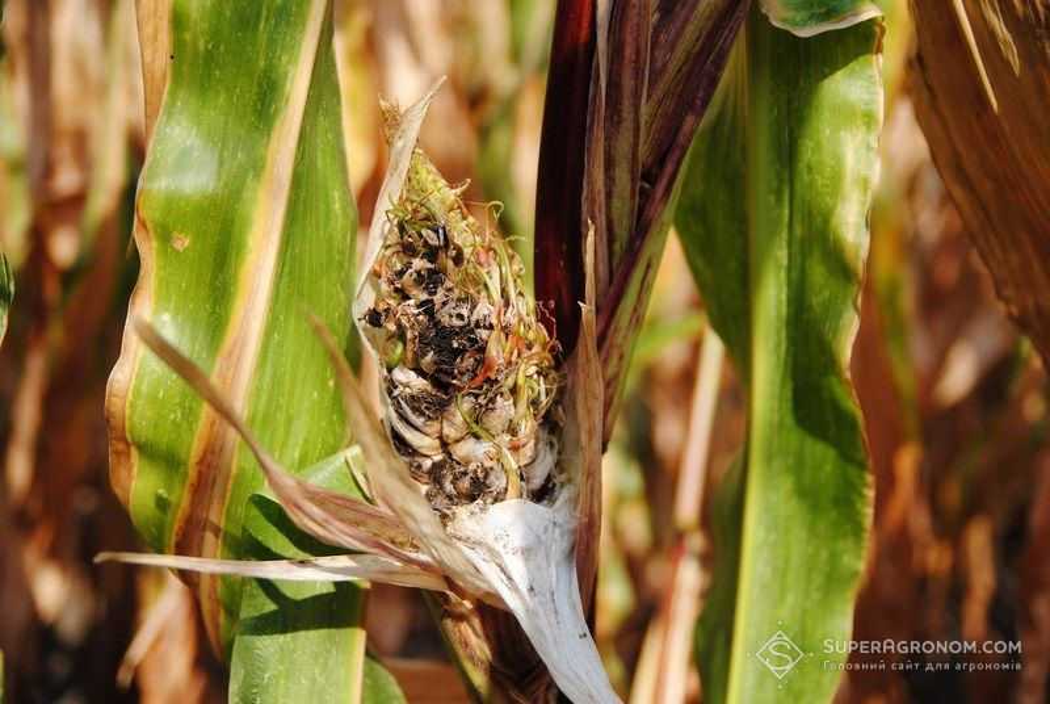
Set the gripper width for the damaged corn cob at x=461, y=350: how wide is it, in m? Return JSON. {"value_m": 0.059}
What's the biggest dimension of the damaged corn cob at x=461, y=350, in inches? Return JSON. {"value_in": 5.1}
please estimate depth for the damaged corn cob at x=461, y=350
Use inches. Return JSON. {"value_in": 20.3}
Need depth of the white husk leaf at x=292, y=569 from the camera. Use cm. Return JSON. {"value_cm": 52.6}
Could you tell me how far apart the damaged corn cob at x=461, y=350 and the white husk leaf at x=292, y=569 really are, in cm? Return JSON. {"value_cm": 10.0}
